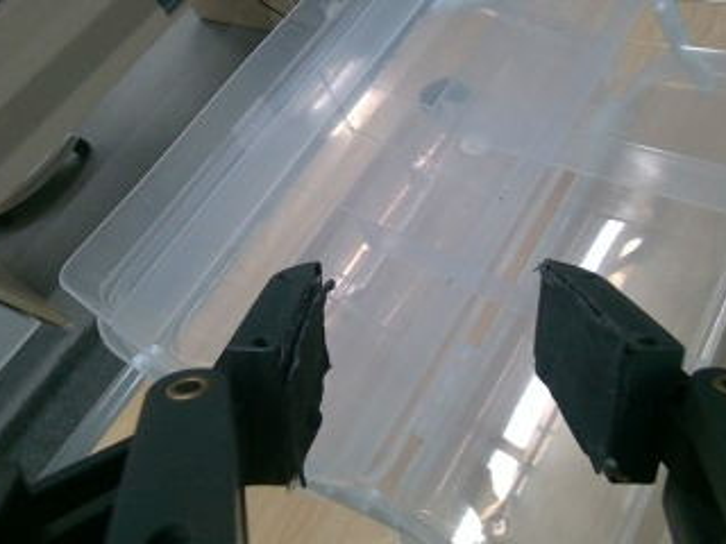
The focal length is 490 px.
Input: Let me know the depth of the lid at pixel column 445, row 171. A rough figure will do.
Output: approx. 424 mm
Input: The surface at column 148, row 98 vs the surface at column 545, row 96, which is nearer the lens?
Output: the surface at column 545, row 96
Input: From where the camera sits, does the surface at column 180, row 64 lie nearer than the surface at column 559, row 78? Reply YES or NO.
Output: NO
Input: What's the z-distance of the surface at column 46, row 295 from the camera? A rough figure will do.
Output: approx. 1413 mm
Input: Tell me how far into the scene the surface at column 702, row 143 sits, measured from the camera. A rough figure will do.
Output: approx. 356 mm
